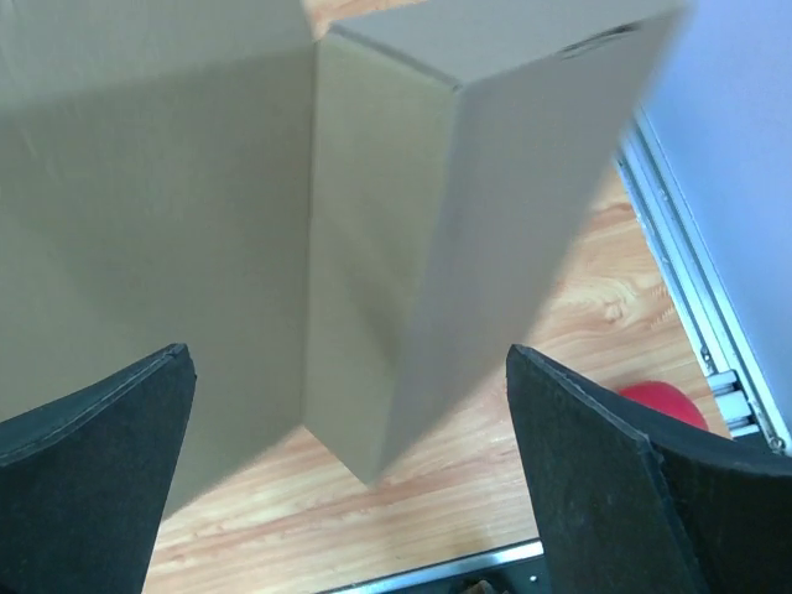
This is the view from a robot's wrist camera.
Is 20 centimetres more than the distance from the fingertips to the red ball at (x=668, y=396)? Return a boolean.
false
